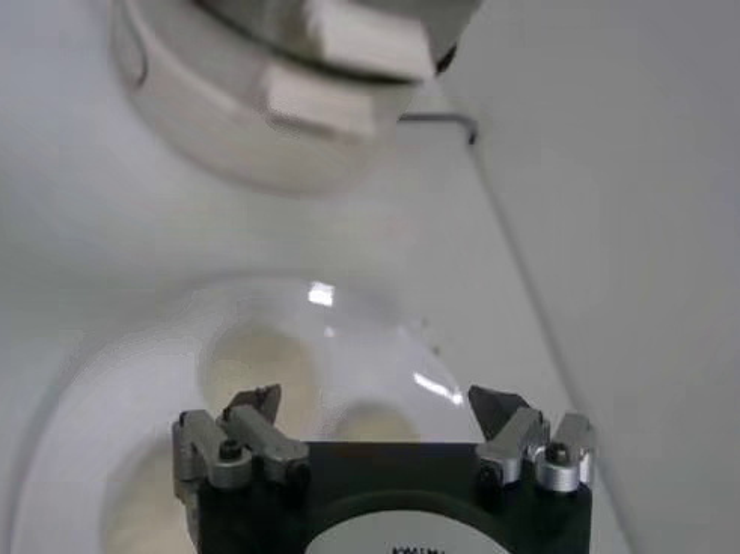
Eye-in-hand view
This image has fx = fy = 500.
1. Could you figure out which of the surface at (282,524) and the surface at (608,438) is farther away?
The more distant is the surface at (608,438).
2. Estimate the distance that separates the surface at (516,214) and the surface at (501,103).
~154 millimetres
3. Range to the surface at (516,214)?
Depth: 575 millimetres.
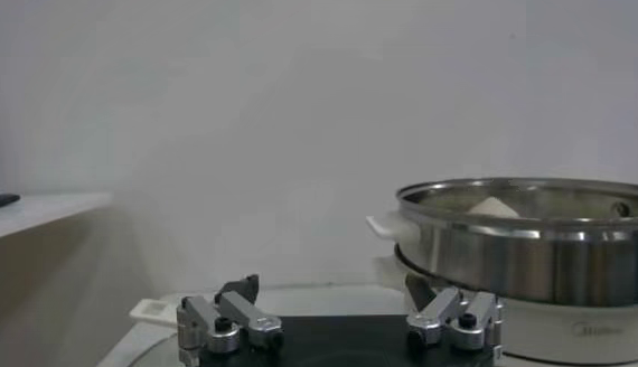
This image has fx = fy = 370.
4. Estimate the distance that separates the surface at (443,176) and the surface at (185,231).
~515 millimetres
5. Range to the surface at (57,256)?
Depth: 723 millimetres.
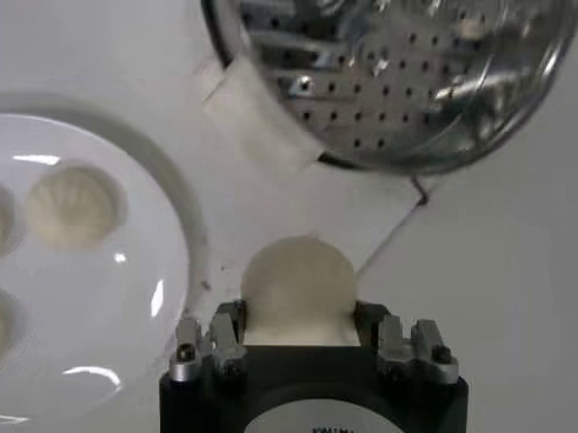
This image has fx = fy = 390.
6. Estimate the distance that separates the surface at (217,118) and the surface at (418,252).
~406 millimetres
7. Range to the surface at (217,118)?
Depth: 254 millimetres.
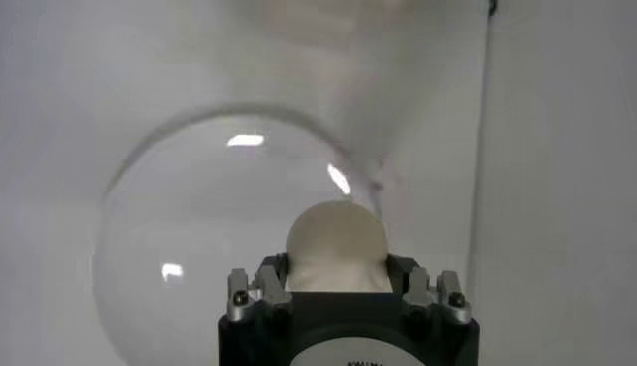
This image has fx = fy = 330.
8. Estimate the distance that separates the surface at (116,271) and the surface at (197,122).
~179 millimetres
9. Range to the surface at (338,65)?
Depth: 422 millimetres.
